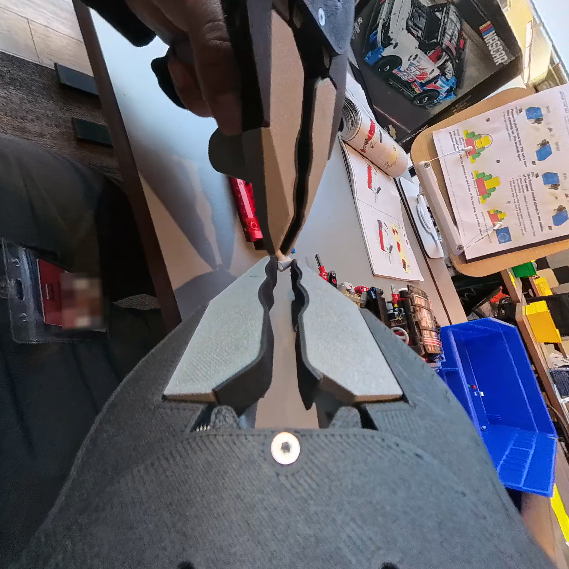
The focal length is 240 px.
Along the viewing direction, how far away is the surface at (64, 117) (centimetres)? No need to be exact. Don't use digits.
Seventy-five centimetres.

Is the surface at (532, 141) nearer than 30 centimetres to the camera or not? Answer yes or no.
No.

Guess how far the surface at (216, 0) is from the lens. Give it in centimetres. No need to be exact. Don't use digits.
Ten centimetres.

